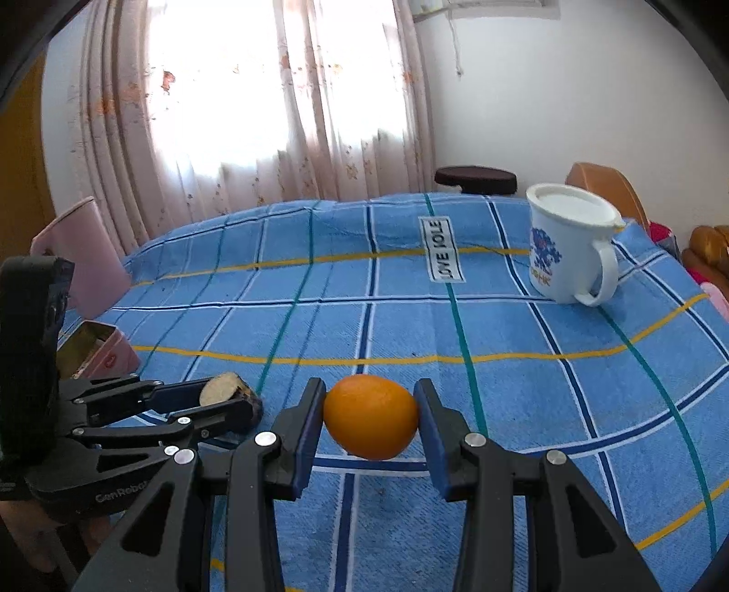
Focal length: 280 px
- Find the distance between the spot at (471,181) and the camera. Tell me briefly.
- The depth is 162.8 cm.
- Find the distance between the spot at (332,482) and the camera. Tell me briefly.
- The depth is 12.9 cm.
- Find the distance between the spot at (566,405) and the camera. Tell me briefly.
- The depth is 14.3 cm.
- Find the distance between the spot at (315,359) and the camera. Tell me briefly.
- The depth is 20.8 cm.
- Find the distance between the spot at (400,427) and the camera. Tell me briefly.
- The depth is 9.7 cm.
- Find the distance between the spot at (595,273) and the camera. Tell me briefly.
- The depth is 18.9 cm.
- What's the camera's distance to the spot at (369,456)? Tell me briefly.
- Depth: 9.9 cm.
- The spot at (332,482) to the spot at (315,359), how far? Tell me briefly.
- Somewhere around 9.8 cm.
